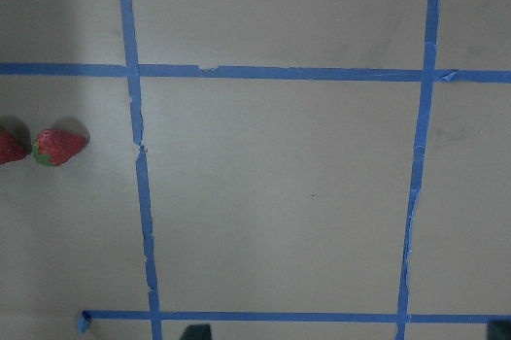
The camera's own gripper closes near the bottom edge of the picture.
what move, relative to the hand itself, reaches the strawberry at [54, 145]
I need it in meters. left: 0.221 m, up: 0.057 m and forward: 0.206 m
